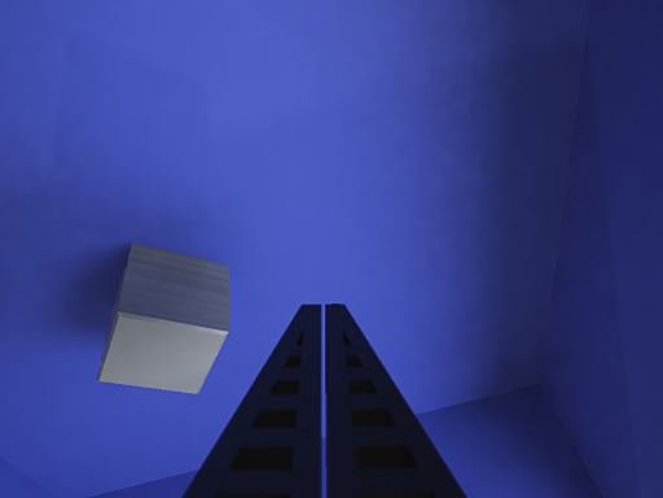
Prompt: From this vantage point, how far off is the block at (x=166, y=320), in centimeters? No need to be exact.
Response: 14 cm.

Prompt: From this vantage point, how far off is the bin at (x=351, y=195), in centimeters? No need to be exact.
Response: 16 cm.

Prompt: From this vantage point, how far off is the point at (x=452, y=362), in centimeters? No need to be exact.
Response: 22 cm.

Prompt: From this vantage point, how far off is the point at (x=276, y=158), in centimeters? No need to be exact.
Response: 15 cm.

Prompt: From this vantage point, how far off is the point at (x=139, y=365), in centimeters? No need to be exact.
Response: 15 cm.

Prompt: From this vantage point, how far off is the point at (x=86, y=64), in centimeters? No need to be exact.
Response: 12 cm.

